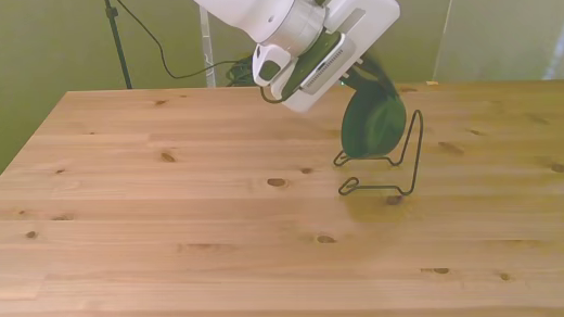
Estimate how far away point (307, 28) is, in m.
0.509
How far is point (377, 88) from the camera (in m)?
0.603
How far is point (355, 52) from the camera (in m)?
0.556
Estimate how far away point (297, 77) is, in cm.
58.2
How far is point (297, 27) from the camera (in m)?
0.505
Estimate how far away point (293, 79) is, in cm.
58.4
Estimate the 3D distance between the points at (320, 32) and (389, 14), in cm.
8.6
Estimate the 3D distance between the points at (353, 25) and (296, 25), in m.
0.078
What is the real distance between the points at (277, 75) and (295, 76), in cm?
3.4
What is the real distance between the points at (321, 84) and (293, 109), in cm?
5.5
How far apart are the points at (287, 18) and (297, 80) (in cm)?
11.0
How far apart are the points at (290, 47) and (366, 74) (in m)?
0.130
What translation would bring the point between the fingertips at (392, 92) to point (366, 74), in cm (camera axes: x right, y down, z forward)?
-4.7, -2.3, -3.5
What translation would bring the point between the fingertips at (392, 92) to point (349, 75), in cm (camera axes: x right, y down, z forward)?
-6.9, -2.2, -3.5
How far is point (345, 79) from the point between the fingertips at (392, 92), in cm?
8.2
